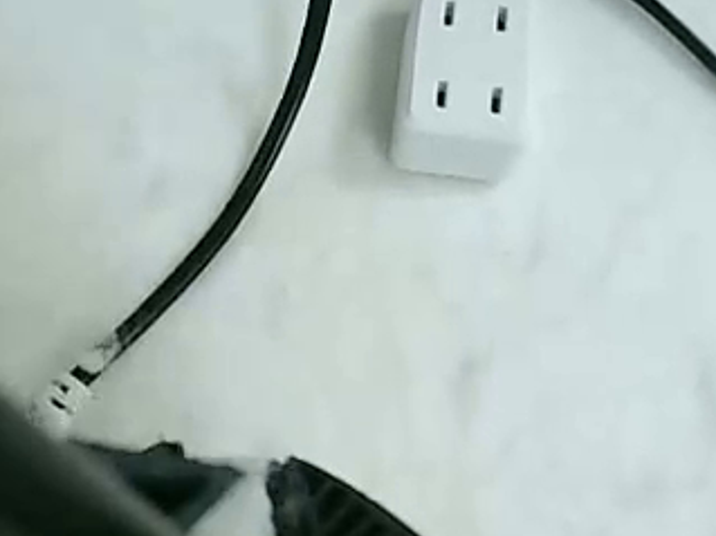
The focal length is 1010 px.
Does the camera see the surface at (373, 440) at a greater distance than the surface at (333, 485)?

Yes.

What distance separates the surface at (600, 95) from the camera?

10.2in.

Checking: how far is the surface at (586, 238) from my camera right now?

9.6in.

